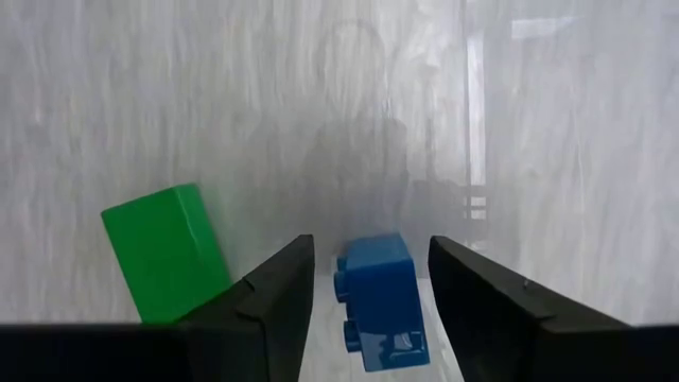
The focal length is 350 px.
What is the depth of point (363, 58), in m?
0.122
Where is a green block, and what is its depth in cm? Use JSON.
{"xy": [159, 228], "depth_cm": 11.7}
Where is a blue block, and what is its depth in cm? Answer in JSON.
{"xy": [376, 281], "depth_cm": 9.6}
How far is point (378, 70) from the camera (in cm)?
12.2
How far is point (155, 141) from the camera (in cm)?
13.0
